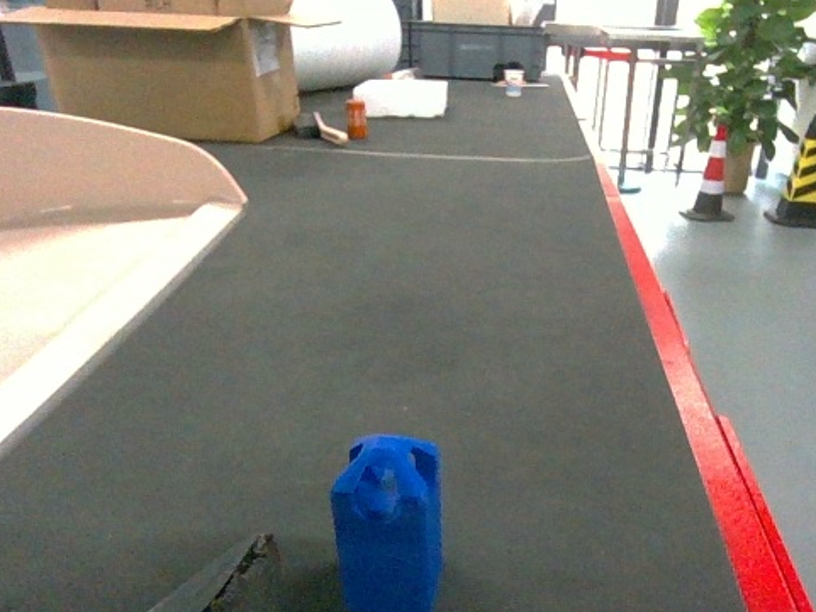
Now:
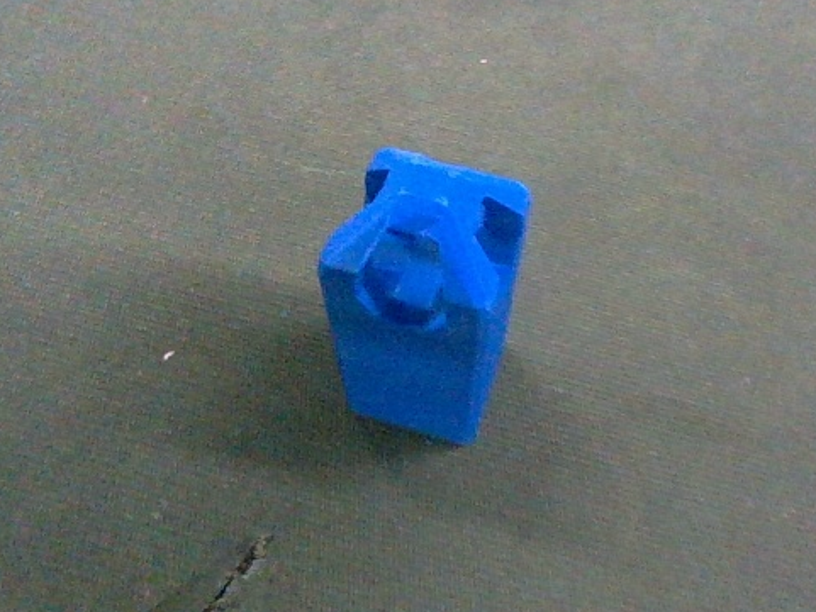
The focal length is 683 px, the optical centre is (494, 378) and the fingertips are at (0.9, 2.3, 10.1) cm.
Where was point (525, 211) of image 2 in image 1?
[437, 457]
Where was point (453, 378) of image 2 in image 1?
[411, 554]
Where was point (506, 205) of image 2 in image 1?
[426, 452]
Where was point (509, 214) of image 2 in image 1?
[429, 457]
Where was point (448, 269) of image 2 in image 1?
[400, 482]
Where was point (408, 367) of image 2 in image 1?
[384, 554]
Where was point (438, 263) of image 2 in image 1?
[394, 490]
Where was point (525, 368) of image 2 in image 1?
[458, 570]
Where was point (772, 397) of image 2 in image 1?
[621, 559]
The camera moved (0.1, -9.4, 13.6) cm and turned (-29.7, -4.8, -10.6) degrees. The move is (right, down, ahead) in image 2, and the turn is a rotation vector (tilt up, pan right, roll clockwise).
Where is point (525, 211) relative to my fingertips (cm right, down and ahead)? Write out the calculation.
In image 1: (437, 457)
Lens distortion: small
Without the rotation = (437, 457) rotated by (29.7, 4.8, 10.6) degrees = (514, 81)
Disparity in y = 81 − 211 = -130 px
Pixels from centre = 81 − 378 = -297 px
Depth = (focal length × move down − pixels from centre × move ahead) / disparity = (683 × (-9.4) − (-297) × 13.6) / (-130) = (-6420.2 − (-4039.2)) / (-130) = -2381 / (-130) = 18.3 cm
Right of the camera = (x − centre x) × depth / focal length = (525 − 494) × 18.3 / 683 = 0.8 cm
Down from the camera = (y − centre y) × depth / focal length = (211 − 378) × 18.3 / 683 = -4.5 cm
Offset = (right, down, depth) − fingertips = (0.8, -4.5, 18.3) − (0.9, 2.3, 10.1) = (-0.1, -6.8, 8.2) cm
Between the fingers? no
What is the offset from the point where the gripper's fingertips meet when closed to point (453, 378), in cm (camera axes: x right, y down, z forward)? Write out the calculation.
In image 1: (411, 554)
Lens distortion: small
Without the rotation = (411, 554) rotated by (29.7, 4.8, 10.6) degrees = (472, 180)
Disparity in y = 180 − 378 = -198 px
Pixels from centre = 180 − 378 = -198 px
Depth = (focal length × move down − pixels from centre × move ahead) / disparity = (683 × (-9.4) − (-198) × 13.6) / (-198) = (-6420.2 − (-2692.8)) / (-198) = -3727.4 / (-198) = 18.8 cm
Right of the camera = (x − centre x) × depth / focal length = (453 − 494) × 18.8 / 683 = -1.1 cm
Down from the camera = (y − centre y) × depth / focal length = (378 − 378) × 18.8 / 683 = 0.0 cm
Offset = (right, down, depth) − fingertips = (-1.1, 0.0, 18.8) − (0.9, 2.3, 10.1) = (-2.0, -2.3, 8.7) cm
Between the fingers? no
